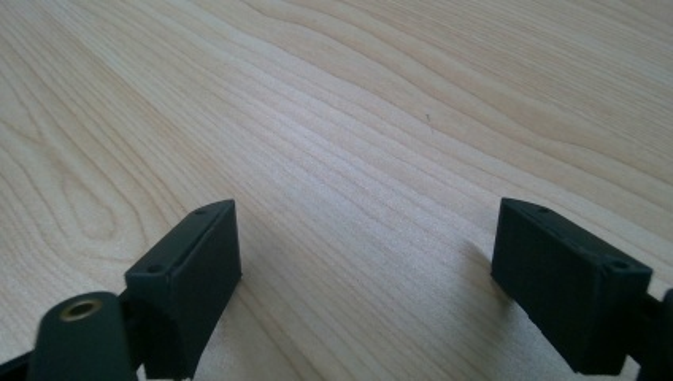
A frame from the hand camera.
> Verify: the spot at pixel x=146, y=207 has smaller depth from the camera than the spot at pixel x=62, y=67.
Yes.
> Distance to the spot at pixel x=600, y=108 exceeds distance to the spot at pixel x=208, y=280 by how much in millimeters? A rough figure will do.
About 67 millimetres.
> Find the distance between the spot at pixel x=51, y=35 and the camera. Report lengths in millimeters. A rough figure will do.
About 156 millimetres.
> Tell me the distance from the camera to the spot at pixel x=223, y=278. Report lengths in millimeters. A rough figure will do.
About 79 millimetres.
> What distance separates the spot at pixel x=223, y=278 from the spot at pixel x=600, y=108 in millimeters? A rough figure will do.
About 156 millimetres.
